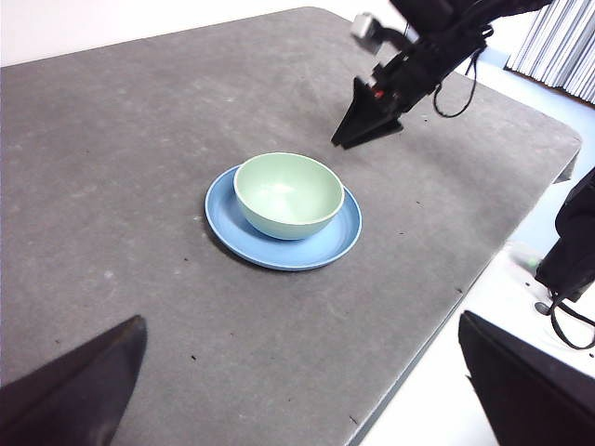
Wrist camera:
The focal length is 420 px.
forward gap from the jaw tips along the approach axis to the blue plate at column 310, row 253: 37 centimetres
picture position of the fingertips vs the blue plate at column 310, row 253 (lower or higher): lower
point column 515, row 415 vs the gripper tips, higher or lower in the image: lower
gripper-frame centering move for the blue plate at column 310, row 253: right 1 centimetre, then down 14 centimetres
